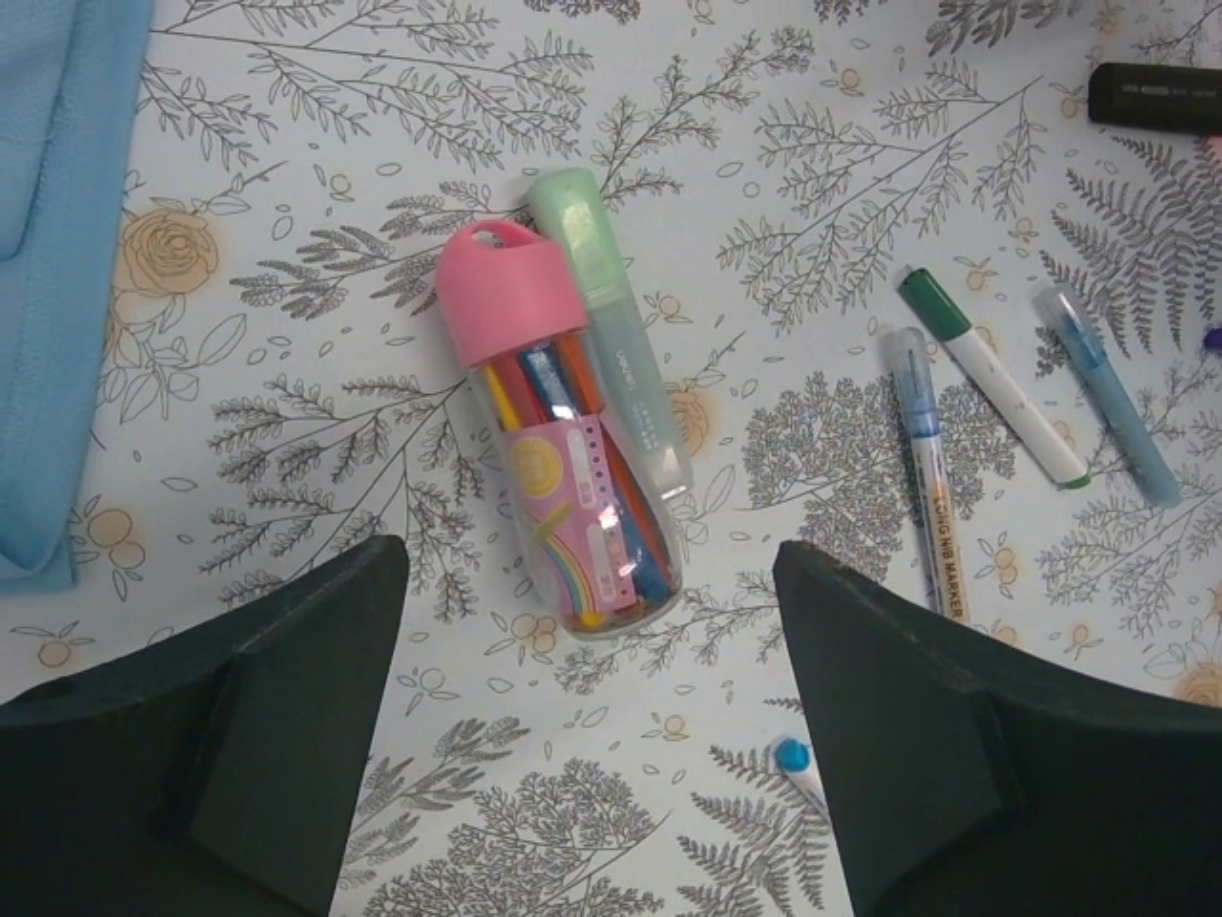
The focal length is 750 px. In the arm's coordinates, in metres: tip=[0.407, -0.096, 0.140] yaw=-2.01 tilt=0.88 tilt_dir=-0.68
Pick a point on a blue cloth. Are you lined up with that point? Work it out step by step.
Blue cloth: pixel (69, 52)
Spot straight below the gripper: (510, 513)
Gap right in the picture ≈ -0.128 m
Gap up in the picture ≈ 0.136 m
Picture right, in the arm's axes = (cos(yaw), sin(yaw)) = (cos(-2.01), sin(-2.01)) = (-0.425, -0.905)
Picture up, in the arm's axes = (-sin(yaw), cos(yaw)) = (0.905, -0.425)
Move = gap right · picture right + gap up · picture up = -0.128 · (-0.425, -0.905) + 0.136 · (0.905, -0.425) = (0.177, 0.058) m
Goal = tip + move = (0.407, -0.096) + (0.177, 0.058) = (0.584, -0.038) m
Length of the move = √(0.177² + 0.058²) = 0.186 m
Lined up (within 0.02 m)? 0.186 ≥ 0.02, so no
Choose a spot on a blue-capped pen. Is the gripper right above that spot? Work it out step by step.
Blue-capped pen: pixel (1058, 304)
Spot straight below the gripper: (510, 513)
Gap right in the picture ≈ 0.233 m
Gap up in the picture ≈ 0.082 m
Picture right, in the arm's axes = (cos(yaw), sin(yaw)) = (cos(-2.01), sin(-2.01)) = (-0.425, -0.905)
Picture up, in the arm's axes = (-sin(yaw), cos(yaw)) = (0.905, -0.425)
Move = gap right · picture right + gap up · picture up = 0.233 · (-0.425, -0.905) + 0.082 · (0.905, -0.425) = (-0.025, -0.246) m
Goal = tip + move = (0.407, -0.096) + (-0.025, -0.246) = (0.382, -0.342) m
Length of the move = √((-0.025)² + (-0.246)²) = 0.247 m
Lined up (within 0.02 m)? 0.247 ≥ 0.02, so no
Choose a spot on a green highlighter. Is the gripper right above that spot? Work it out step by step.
Green highlighter: pixel (566, 201)
Spot straight below the gripper: (510, 513)
Gap right in the picture ≈ 0.019 m
Gap up in the picture ≈ 0.102 m
Picture right, in the arm's axes = (cos(yaw), sin(yaw)) = (cos(-2.01), sin(-2.01)) = (-0.425, -0.905)
Picture up, in the arm's axes = (-sin(yaw), cos(yaw)) = (0.905, -0.425)
Move = gap right · picture right + gap up · picture up = 0.019 · (-0.425, -0.905) + 0.102 · (0.905, -0.425) = (0.084, -0.061) m
Goal = tip + move = (0.407, -0.096) + (0.084, -0.061) = (0.491, -0.157) m
Length of the move = √(0.084² + (-0.061)²) = 0.104 m
Lined up (within 0.02 m)? 0.104 ≥ 0.02, so no
